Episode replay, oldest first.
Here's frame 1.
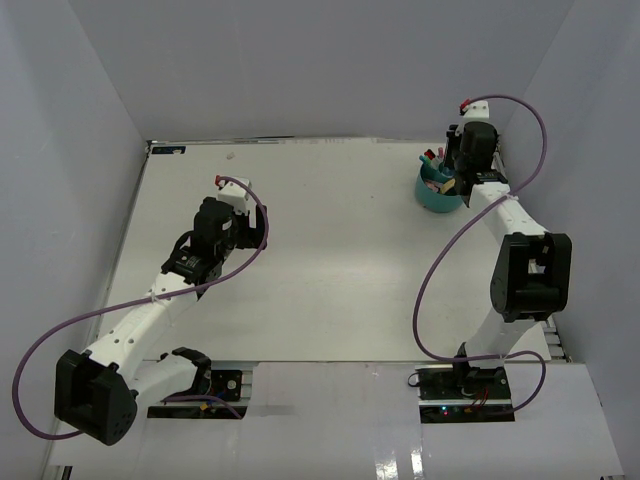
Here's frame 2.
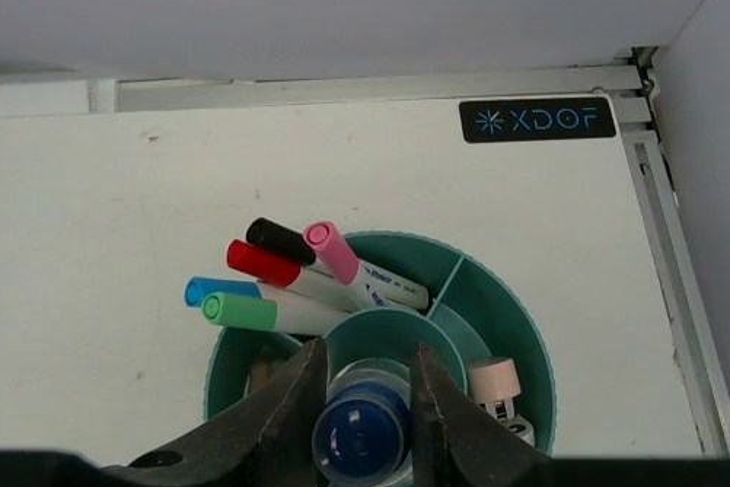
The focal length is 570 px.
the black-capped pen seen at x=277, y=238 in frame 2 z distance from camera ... 0.229 metres.
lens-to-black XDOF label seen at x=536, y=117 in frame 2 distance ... 0.403 metres.
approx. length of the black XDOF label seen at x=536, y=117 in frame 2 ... 0.110 metres.
